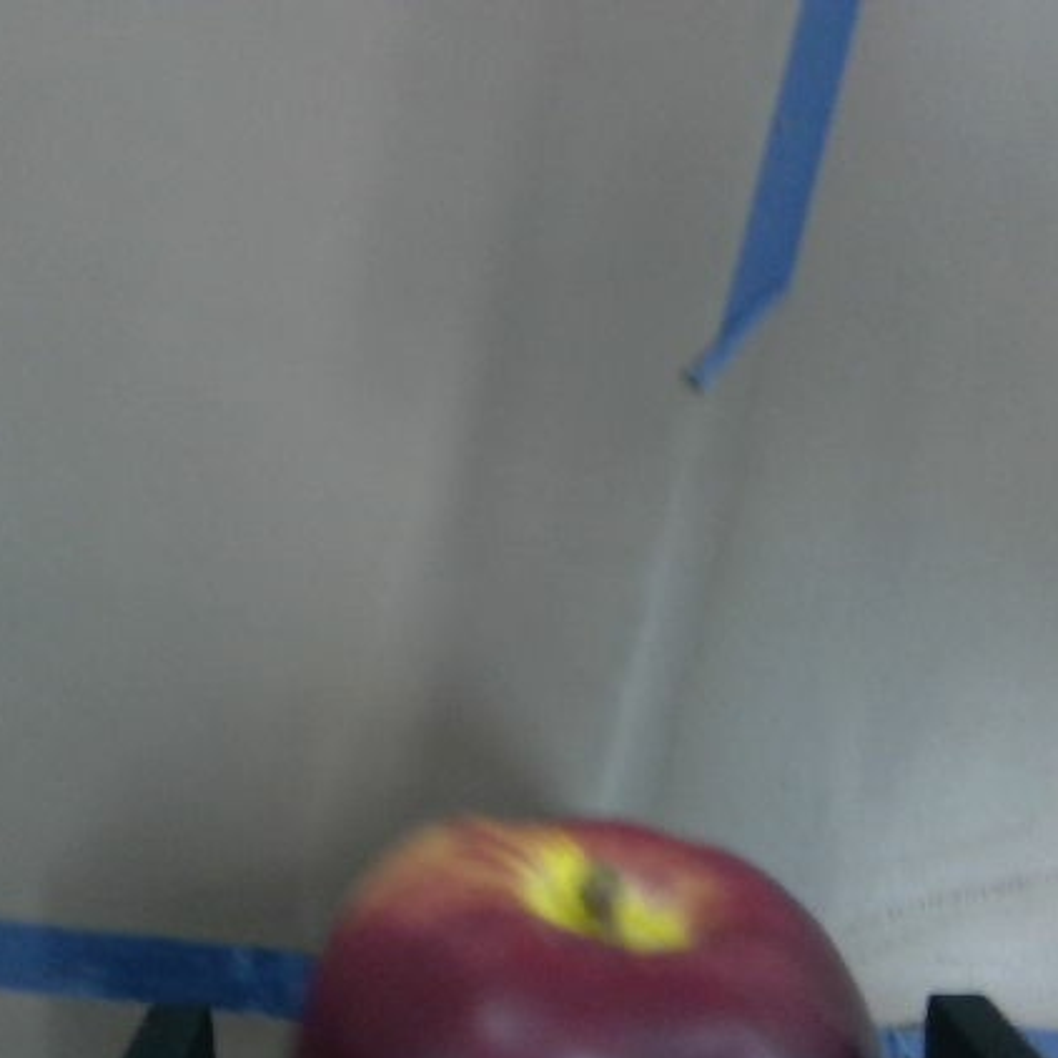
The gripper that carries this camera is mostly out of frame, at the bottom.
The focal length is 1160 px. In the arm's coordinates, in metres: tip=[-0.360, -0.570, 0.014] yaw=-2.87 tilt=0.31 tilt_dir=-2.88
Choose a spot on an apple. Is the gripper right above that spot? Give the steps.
Apple: at (577, 1009)
Going straight down, the gripper lands at: (560, 1023)
Gap right in the picture ≈ -0.003 m
Gap up in the picture ≈ 0.009 m
Picture right, in the arm's axes = (cos(yaw), sin(yaw)) = (cos(-2.87), sin(-2.87)) = (-0.963, -0.268)
Picture up, in the arm's axes = (-sin(yaw), cos(yaw)) = (0.268, -0.963)
Move = gap right × picture right + gap up × picture up = -0.003 × (-0.963, -0.268) + 0.009 × (0.268, -0.963) = (0.005, -0.008) m
Goal = tip + move = (-0.360, -0.570) + (0.005, -0.008) = (-0.355, -0.578) m
Distance to move = √(0.005² + (-0.008)²) = 0.009 m
Lined up (within 0.02 m)? 0.009 < 0.02, so yes
